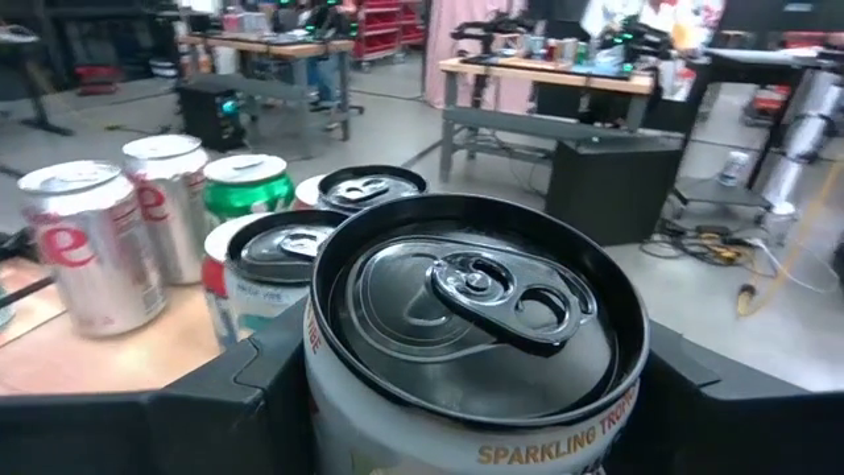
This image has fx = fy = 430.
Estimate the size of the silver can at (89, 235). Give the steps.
True size ≈ 12.5 cm
Endpoints: (66, 163), (120, 332)
Apparent size = √((120 − 66)² + (332 − 163)²) = 177 px
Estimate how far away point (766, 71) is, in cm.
242.7
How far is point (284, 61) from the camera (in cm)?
320.0
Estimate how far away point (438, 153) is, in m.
3.396
